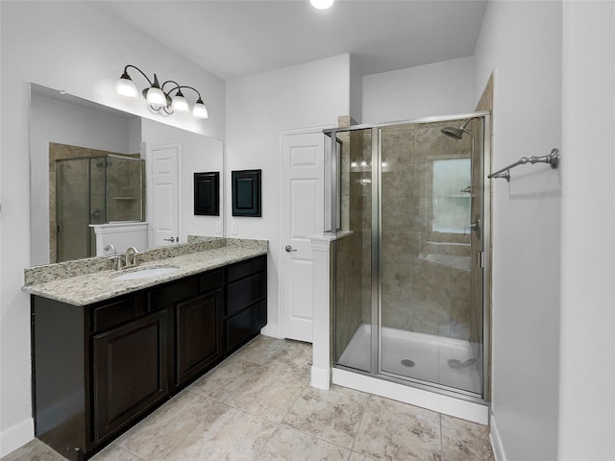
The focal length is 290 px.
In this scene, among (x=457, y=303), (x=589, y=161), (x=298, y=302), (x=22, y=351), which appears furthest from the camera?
(x=298, y=302)

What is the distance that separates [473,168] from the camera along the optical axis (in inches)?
82.1

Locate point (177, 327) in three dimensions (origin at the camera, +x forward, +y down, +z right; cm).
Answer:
(207, 70, -93)

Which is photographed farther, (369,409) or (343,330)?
(343,330)

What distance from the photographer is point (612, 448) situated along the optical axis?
2.59ft

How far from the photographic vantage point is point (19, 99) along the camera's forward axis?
1666mm

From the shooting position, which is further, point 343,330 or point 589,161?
point 343,330

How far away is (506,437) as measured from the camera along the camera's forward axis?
1.44 meters

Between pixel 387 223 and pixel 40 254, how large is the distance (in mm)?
2338

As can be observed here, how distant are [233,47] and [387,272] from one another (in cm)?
240

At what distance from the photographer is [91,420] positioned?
5.05 ft

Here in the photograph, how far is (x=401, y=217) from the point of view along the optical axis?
2.36 metres

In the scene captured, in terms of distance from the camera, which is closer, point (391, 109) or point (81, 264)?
point (81, 264)

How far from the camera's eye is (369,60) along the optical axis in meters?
2.85

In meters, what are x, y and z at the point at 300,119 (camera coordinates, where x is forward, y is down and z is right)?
(2.93, -1.12, -0.07)

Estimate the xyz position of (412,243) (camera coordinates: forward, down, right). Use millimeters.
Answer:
(2428, 109, 883)

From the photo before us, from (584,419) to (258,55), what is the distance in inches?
124

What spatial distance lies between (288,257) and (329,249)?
0.93 meters

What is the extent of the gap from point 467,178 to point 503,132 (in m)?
0.61

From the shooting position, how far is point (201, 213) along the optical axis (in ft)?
10.1

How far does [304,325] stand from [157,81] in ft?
8.51

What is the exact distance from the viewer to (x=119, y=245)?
2.23m

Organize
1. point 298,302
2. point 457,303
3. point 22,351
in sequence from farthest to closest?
1. point 298,302
2. point 457,303
3. point 22,351
